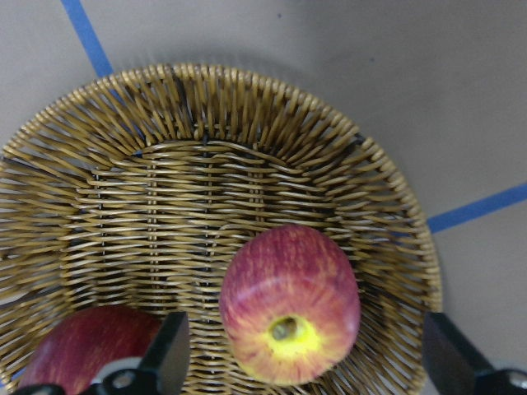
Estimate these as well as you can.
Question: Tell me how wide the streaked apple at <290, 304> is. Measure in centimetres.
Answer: 6.5 cm

